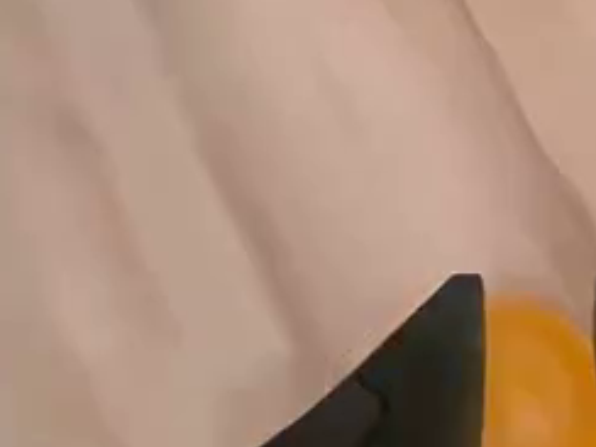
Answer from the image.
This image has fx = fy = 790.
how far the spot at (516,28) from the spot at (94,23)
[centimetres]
19.8
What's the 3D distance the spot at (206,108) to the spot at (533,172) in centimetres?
15.1
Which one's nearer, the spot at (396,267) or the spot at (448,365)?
spot at (448,365)
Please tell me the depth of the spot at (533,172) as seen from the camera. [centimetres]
33.0
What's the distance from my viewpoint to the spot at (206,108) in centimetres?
37.4
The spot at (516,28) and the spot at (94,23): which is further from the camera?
spot at (94,23)
